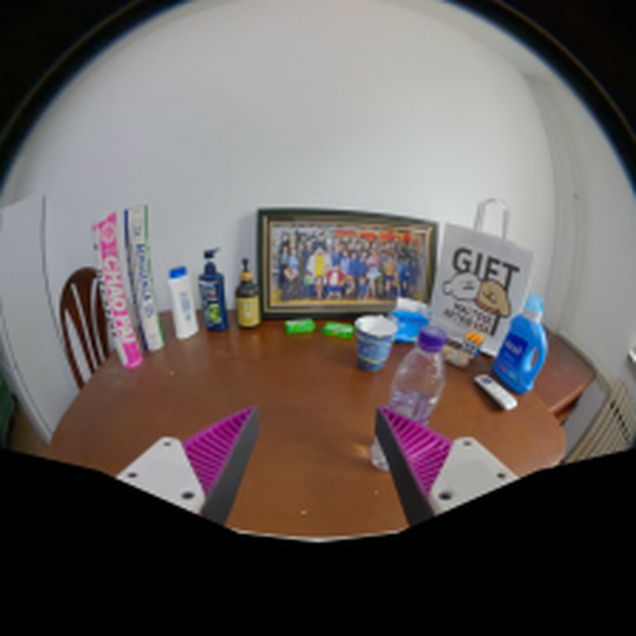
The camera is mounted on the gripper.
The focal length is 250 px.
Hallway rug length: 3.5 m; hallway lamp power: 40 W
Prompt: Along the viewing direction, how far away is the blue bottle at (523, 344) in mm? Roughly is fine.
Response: 440

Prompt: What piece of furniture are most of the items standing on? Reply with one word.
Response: Table

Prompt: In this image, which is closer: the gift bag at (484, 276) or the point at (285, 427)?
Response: point at (285, 427)

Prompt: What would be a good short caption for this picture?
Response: Gripper facing a cluttered table

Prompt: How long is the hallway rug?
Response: 3.5 m

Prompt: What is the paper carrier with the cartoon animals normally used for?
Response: Carrying presents

